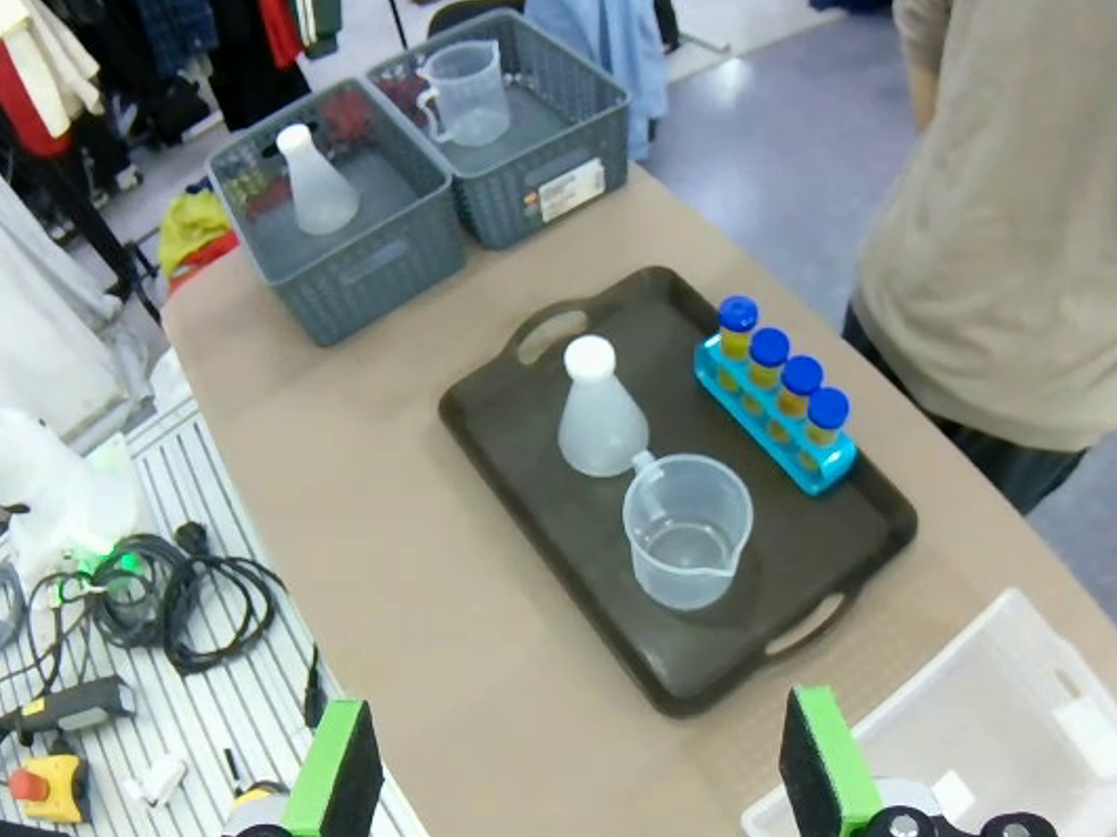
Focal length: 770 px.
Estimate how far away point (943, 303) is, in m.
0.67
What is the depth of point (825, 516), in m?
0.66
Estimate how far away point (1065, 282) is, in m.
0.56
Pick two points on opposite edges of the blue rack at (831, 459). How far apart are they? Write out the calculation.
Physical span ≈ 17.4 cm
Edges: (705, 342), (841, 478)
Span in the image = √((841 - 705)² + (478 - 342)²) = 192 px
